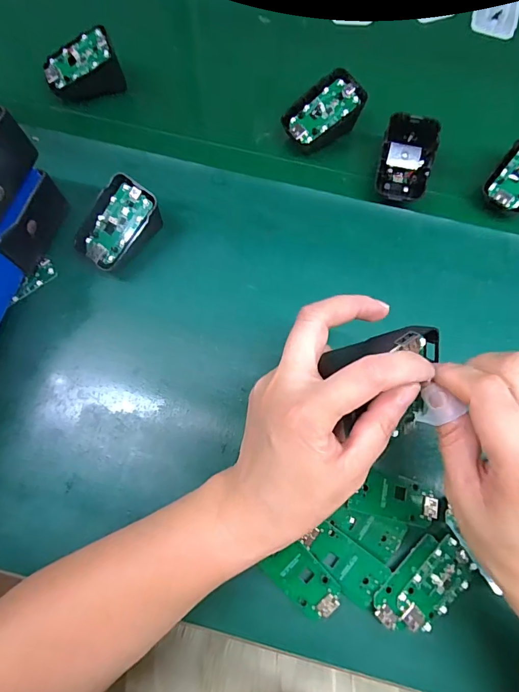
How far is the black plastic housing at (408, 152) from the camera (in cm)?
34.7
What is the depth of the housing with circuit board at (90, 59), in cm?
37.3
